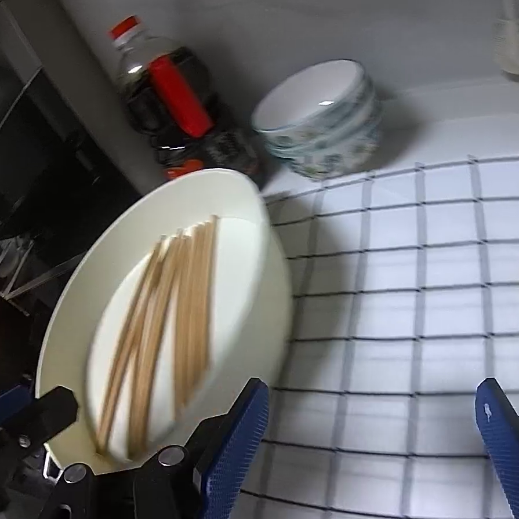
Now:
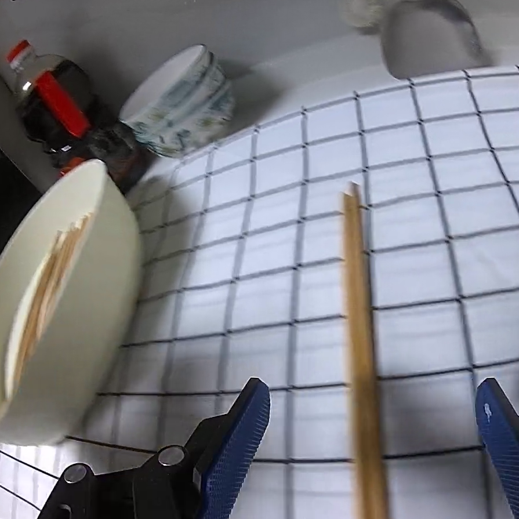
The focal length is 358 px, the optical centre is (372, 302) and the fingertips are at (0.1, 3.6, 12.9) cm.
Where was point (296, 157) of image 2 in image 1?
[468, 210]
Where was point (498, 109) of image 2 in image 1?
out of view
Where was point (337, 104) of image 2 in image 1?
[507, 161]
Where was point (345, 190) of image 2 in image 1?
out of view
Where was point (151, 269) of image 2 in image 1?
[302, 304]
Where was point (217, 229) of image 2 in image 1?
[383, 274]
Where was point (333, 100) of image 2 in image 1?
[502, 156]
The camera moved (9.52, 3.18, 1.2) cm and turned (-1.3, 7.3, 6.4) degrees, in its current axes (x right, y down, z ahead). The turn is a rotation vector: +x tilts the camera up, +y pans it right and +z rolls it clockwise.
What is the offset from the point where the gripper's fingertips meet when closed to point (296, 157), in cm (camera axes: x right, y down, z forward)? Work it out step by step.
Same point in image 1: (468, 210)
Lens distortion: too large to triangulate
Estimated depth ≈ 26.9 cm
Right of the camera ≈ -6.1 cm
Down from the camera ≈ -11.7 cm
Offset = (right, down, depth) − fingertips = (-6.1, -11.7, 26.9) − (0.1, 3.6, 12.9) = (-6.2, -15.3, 14.0) cm
Between the fingers? no
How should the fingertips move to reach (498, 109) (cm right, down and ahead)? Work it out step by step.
Same point in image 1: out of view, so can't triangulate
Estimated depth ≈ 24.2 cm
Right of the camera ≈ 10.0 cm
Down from the camera ≈ -15.3 cm
Offset = (right, down, depth) − fingertips = (10.0, -15.3, 24.2) − (0.1, 3.6, 12.9) = (9.9, -18.9, 11.3) cm
Between the fingers? no
